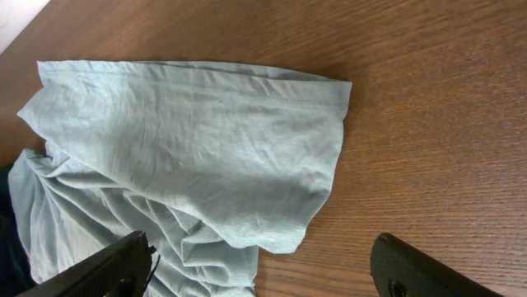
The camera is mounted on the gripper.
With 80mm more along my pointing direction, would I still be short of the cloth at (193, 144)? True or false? true
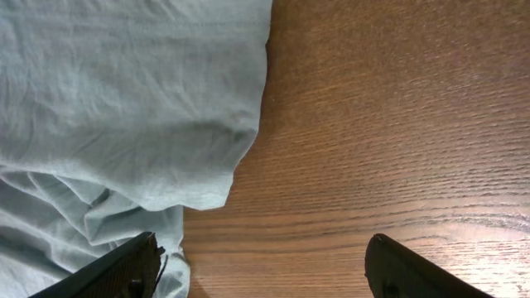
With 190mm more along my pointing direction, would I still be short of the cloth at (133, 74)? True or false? false
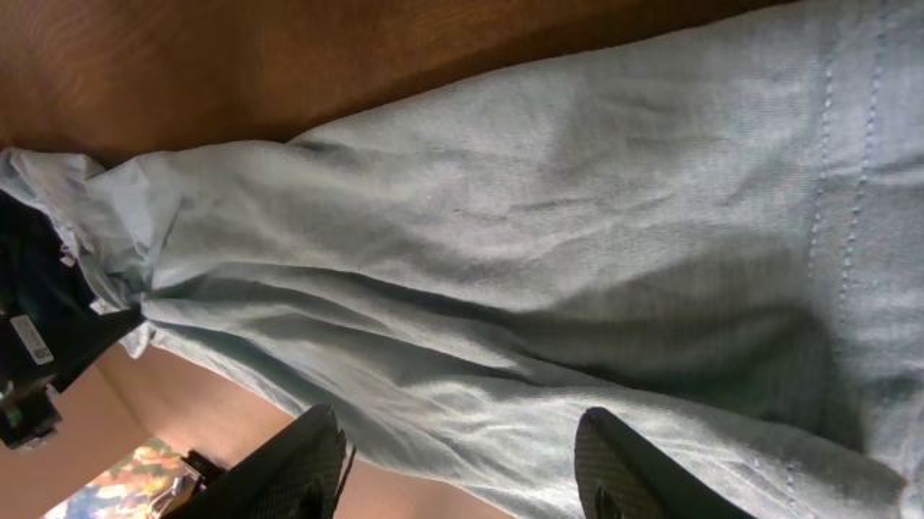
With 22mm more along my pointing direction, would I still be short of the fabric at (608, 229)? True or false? true
